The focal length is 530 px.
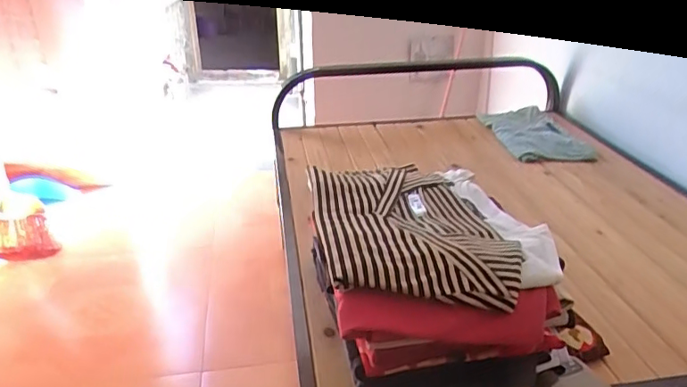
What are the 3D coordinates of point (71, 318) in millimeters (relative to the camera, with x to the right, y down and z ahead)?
(-693, 320, 1350)

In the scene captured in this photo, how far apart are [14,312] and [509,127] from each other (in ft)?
4.572

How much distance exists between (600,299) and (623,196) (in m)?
0.421

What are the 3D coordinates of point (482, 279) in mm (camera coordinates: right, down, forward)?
(138, 85, 525)

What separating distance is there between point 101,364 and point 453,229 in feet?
3.175

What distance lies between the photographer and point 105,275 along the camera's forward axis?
4.656 feet

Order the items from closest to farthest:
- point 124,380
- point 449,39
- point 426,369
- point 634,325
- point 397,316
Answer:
1. point 397,316
2. point 426,369
3. point 634,325
4. point 124,380
5. point 449,39

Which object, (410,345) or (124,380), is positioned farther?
(124,380)

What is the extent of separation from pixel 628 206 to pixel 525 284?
0.624 meters

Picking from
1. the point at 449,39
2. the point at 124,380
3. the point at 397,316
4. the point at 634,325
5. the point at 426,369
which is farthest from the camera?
the point at 449,39

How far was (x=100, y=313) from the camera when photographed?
4.363 feet

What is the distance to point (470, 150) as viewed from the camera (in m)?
1.291

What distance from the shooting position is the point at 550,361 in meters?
0.566

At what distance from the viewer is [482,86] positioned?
83.15 inches

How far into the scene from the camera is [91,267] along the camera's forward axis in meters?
1.440

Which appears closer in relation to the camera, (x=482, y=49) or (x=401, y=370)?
(x=401, y=370)

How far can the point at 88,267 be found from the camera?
4.736 ft

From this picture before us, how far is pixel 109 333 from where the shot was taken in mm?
1246

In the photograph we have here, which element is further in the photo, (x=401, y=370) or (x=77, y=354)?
(x=77, y=354)

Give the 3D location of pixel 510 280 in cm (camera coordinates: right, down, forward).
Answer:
(16.5, 8.6, 52.2)

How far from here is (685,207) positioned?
101.9 cm

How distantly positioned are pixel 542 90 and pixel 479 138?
30.03 inches

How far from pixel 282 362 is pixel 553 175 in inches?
28.41
